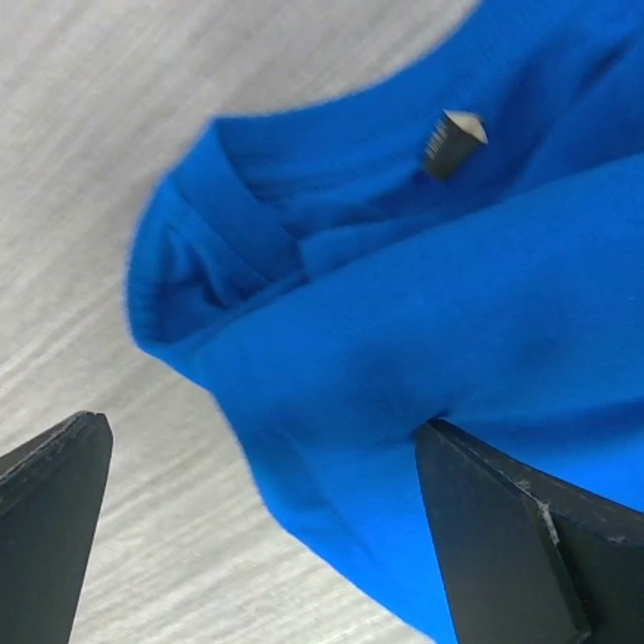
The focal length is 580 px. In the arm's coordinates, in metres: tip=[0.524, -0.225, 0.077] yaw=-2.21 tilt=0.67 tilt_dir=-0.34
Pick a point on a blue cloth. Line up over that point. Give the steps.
Blue cloth: at (543, 300)
Spot straight below the gripper: (261, 426)
Offset right in the picture ~ 0.064 m
Offset up in the picture ~ 0.035 m
Picture right, in the arm's axes = (cos(yaw), sin(yaw)) = (cos(-2.21), sin(-2.21)) = (-0.597, -0.803)
Picture up, in the arm's axes = (-sin(yaw), cos(yaw)) = (0.803, -0.597)
Move = offset right * picture right + offset up * picture up = 0.064 * (-0.597, -0.803) + 0.035 * (0.803, -0.597) = (-0.010, -0.072) m
Goal = tip + move = (0.524, -0.225) + (-0.010, -0.072) = (0.514, -0.297) m
Distance to move = sqrt((-0.010)**2 + (-0.072)**2) = 0.073 m
Lined up before moving (within 0.02 m)? 0.073 >= 0.02, so no
